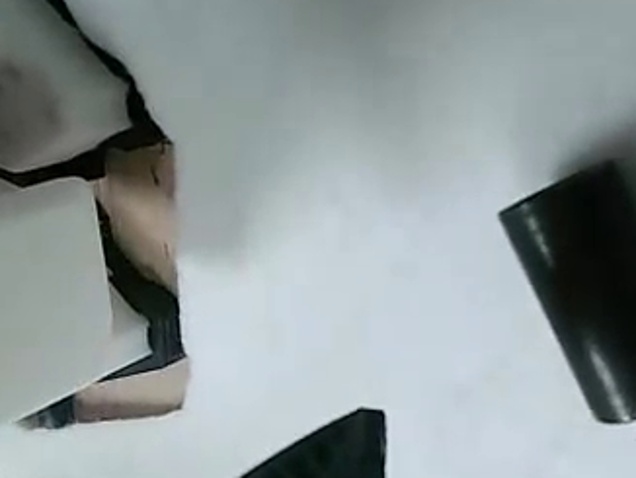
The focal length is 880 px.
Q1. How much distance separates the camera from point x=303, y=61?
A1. 16.1 centimetres

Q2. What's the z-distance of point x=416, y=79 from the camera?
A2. 14.6 centimetres

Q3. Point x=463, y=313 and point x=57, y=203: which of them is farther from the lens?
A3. point x=57, y=203

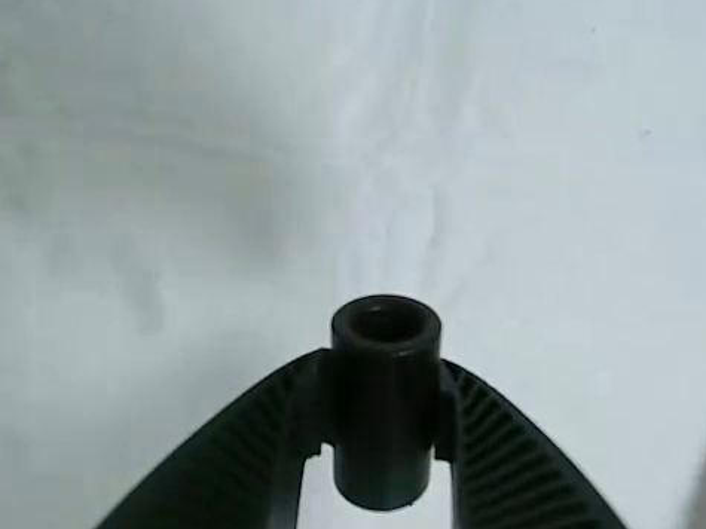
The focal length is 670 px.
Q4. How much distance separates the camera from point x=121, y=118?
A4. 16.7 centimetres

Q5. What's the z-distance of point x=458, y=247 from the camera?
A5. 17.4 centimetres

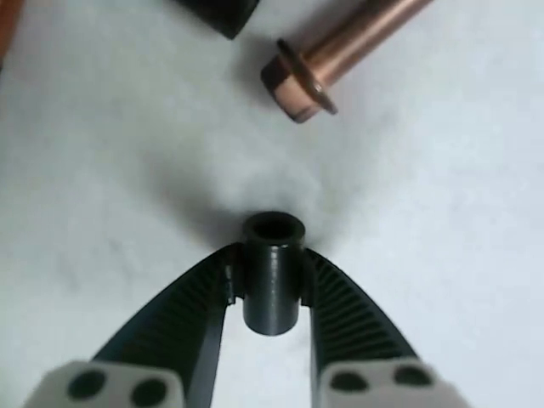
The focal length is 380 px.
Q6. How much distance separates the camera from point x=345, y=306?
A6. 10.3 centimetres

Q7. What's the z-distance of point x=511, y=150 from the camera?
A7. 12.9 centimetres

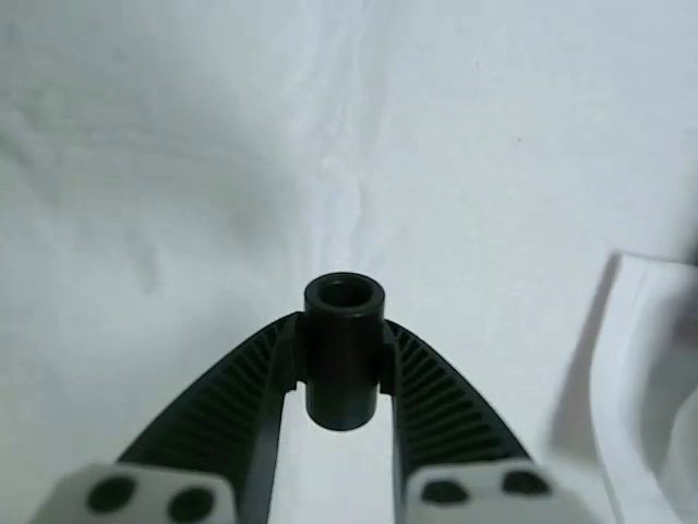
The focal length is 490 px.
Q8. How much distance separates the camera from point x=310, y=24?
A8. 15.6 centimetres

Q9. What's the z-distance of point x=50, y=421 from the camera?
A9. 18.1 centimetres

